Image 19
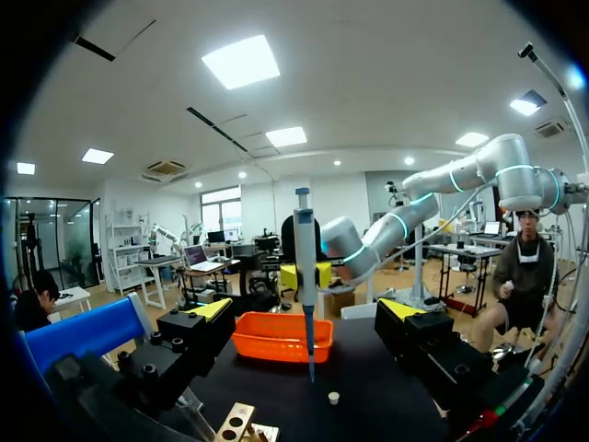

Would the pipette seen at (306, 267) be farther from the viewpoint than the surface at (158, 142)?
nope

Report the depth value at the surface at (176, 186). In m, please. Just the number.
4.46

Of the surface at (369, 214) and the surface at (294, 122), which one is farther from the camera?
surface at (369, 214)

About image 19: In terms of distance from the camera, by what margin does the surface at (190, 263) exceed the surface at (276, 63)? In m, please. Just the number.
0.65

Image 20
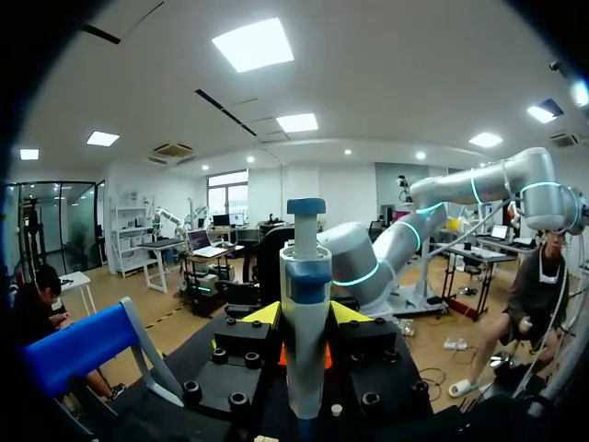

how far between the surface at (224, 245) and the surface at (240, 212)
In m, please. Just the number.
3.36

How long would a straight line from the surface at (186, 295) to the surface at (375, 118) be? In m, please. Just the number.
3.95

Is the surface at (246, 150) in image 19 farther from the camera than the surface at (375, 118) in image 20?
yep

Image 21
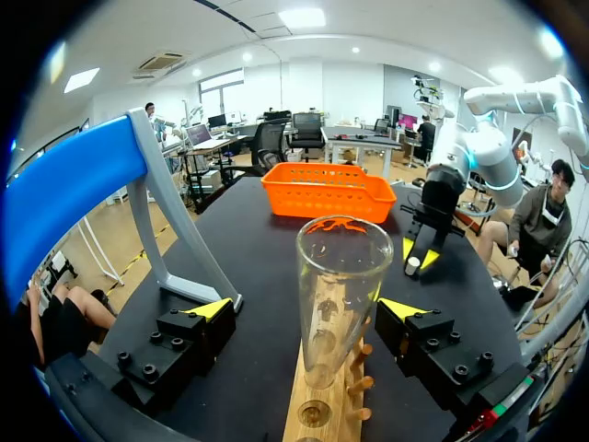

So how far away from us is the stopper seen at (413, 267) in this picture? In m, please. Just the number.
0.28

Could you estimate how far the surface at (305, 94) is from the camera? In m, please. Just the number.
4.04

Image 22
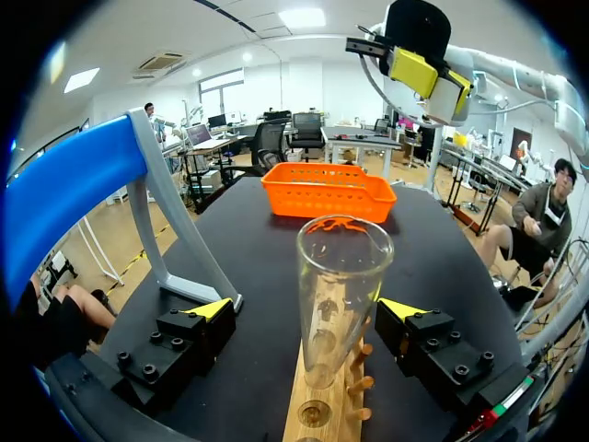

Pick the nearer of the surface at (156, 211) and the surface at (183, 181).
surface at (156, 211)

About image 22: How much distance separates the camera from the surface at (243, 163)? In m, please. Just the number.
3.60

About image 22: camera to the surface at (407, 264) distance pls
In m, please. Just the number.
0.31

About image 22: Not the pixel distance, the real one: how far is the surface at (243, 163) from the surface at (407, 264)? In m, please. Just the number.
3.83

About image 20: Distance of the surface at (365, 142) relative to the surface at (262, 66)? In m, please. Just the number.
2.62

